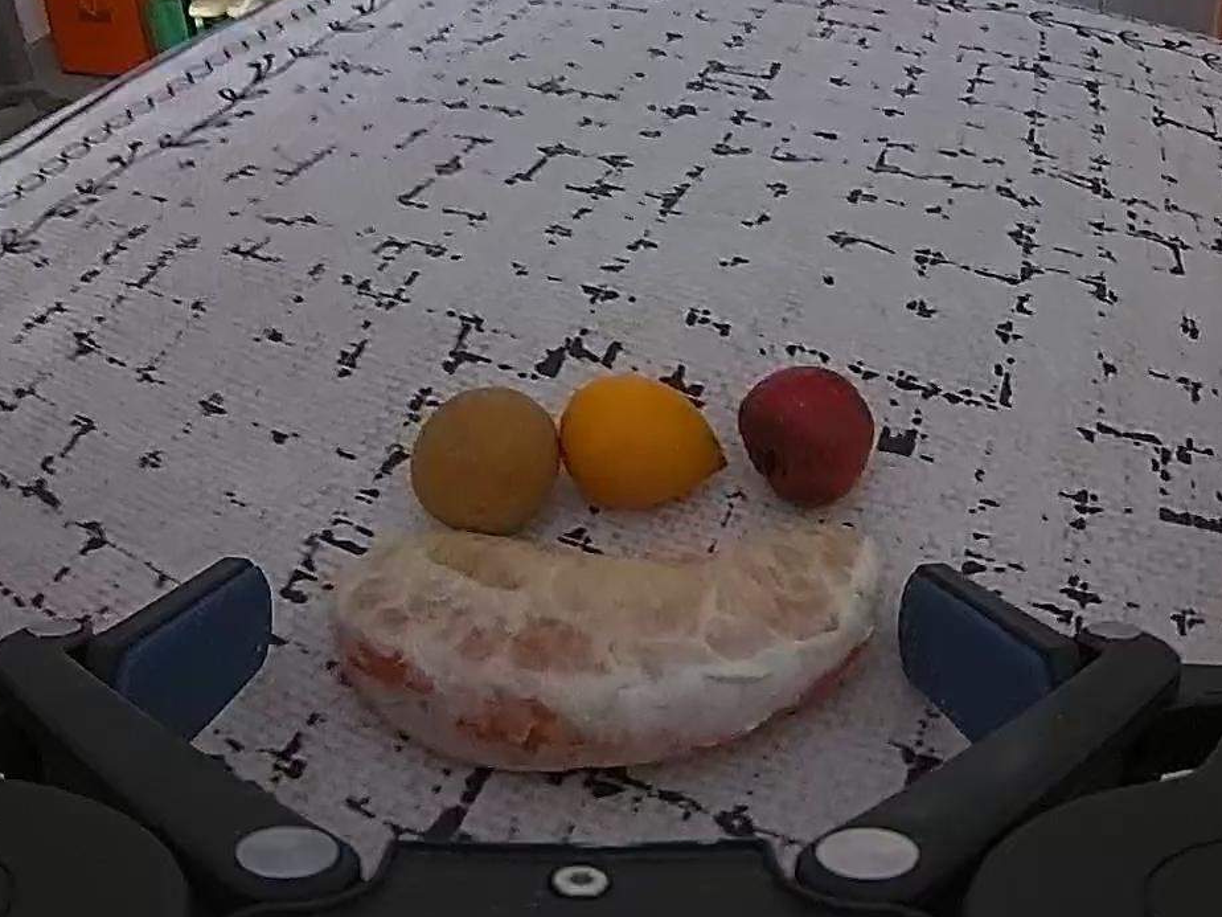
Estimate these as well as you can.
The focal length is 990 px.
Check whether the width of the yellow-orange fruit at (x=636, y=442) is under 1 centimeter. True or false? False.
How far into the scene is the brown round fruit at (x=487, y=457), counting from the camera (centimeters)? 16.5
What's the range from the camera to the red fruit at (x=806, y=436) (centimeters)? 16.5
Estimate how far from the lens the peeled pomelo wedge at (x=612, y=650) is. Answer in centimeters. 13.1
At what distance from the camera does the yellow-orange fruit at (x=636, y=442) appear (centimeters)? 16.7
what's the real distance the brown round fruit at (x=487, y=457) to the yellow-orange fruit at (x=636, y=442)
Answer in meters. 0.025
